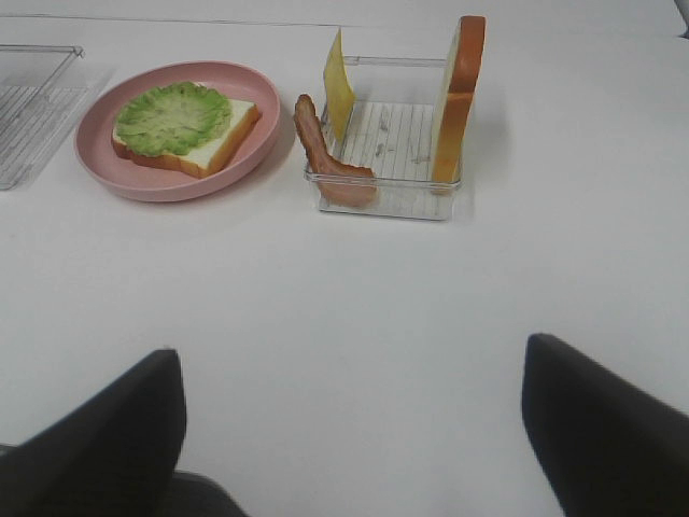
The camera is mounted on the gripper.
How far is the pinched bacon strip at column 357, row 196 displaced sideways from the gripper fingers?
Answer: 19 millimeters right
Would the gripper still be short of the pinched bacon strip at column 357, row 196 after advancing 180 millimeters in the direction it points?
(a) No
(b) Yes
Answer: (b)
